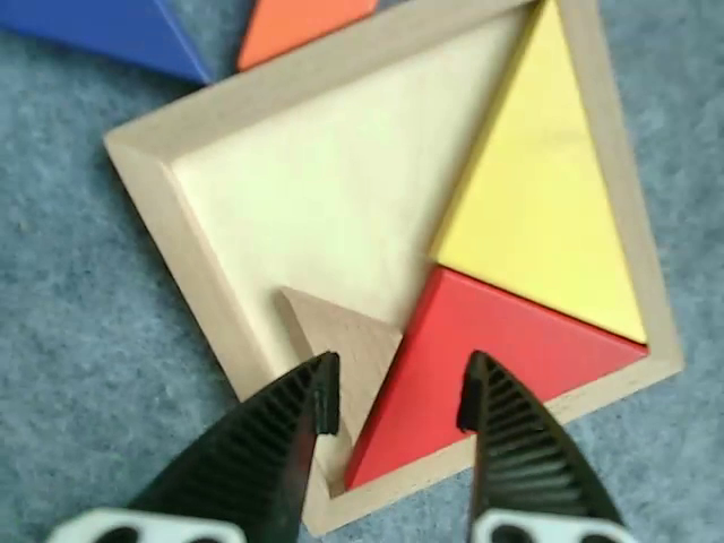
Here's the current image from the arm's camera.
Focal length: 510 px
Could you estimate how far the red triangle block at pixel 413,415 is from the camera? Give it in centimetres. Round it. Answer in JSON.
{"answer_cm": 14}

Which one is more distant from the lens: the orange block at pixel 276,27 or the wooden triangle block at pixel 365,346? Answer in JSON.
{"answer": "wooden triangle block"}

